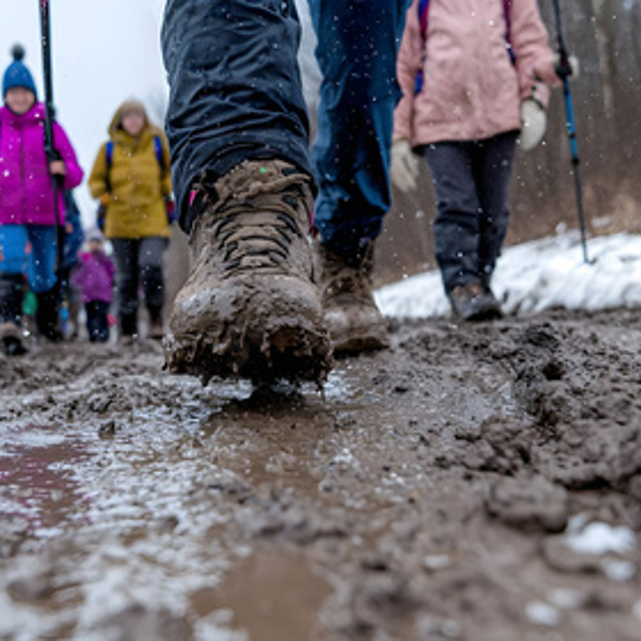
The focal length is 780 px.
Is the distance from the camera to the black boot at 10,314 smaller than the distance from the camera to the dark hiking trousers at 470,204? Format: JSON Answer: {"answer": false}
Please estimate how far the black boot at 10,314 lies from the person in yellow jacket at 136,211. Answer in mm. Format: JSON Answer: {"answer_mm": 1022}
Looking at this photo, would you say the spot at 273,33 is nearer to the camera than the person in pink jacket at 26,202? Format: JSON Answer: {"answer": true}
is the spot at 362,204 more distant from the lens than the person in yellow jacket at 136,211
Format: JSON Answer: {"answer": false}
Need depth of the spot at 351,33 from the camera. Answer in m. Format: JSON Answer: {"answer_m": 2.150}
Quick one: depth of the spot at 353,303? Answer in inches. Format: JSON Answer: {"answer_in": 89.6}
